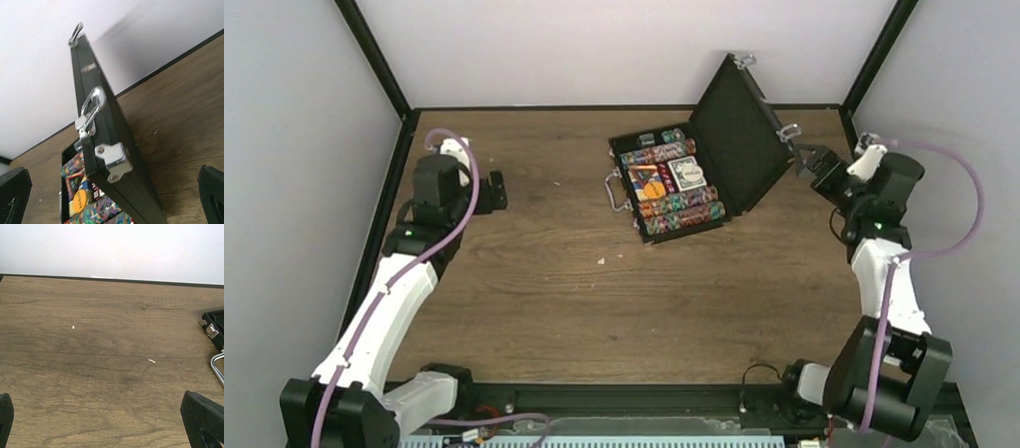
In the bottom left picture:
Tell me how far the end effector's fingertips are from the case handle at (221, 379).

My estimate: 0.345 m.

